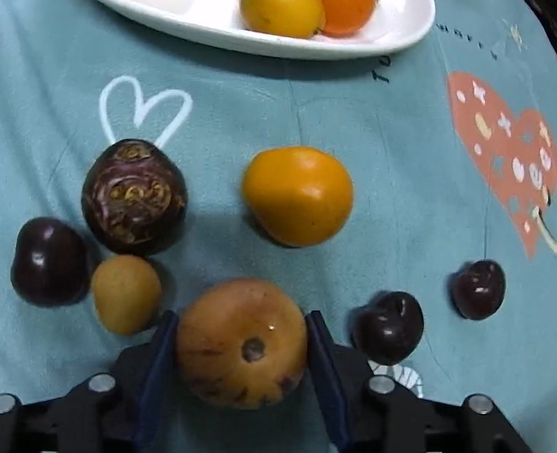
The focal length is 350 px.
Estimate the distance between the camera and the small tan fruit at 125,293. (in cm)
10.1
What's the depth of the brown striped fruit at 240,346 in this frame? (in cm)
9.8
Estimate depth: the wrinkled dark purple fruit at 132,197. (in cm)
11.2
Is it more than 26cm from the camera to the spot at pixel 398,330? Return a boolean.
false
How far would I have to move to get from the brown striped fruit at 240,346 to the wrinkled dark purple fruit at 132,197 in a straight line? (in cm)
6.2
